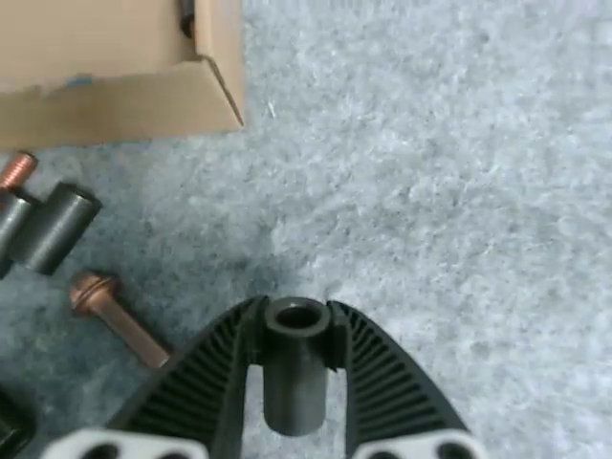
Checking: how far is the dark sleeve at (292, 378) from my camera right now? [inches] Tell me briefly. I'd estimate 4.6 in.
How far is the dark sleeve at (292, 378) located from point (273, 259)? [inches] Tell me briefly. Best guess: 2.4 in.
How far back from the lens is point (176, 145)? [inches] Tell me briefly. Its depth is about 7.3 in.
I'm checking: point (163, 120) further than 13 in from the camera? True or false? false
